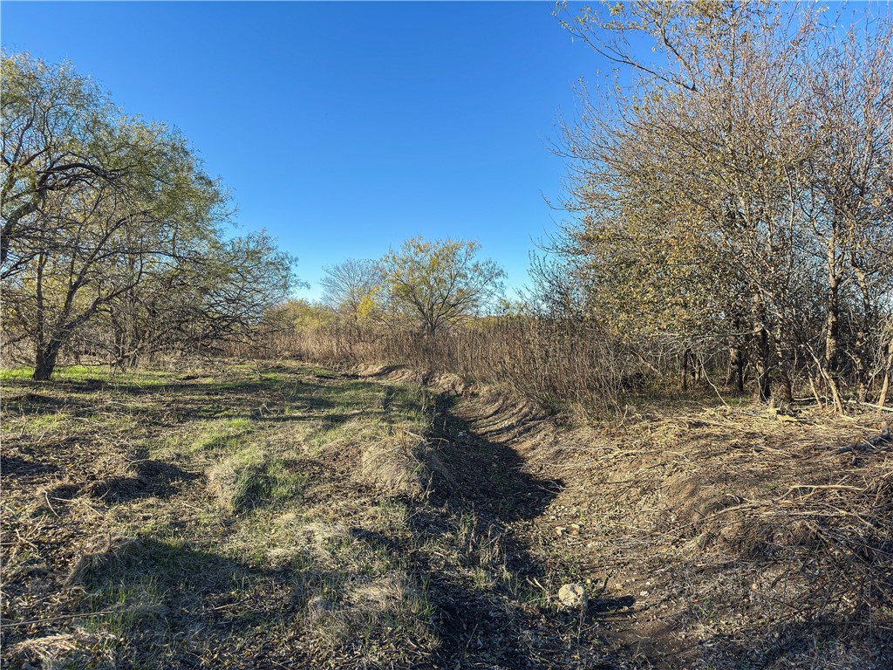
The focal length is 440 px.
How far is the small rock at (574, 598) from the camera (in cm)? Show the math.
Opposite edges: (557, 596), (587, 596)
Physical span ≈ 22.0 cm
Apparent span = 587 - 557 = 30 px
Distance = focal length · physical span / apparent span = 440 · 22.0 / 30 = 322.7 cm
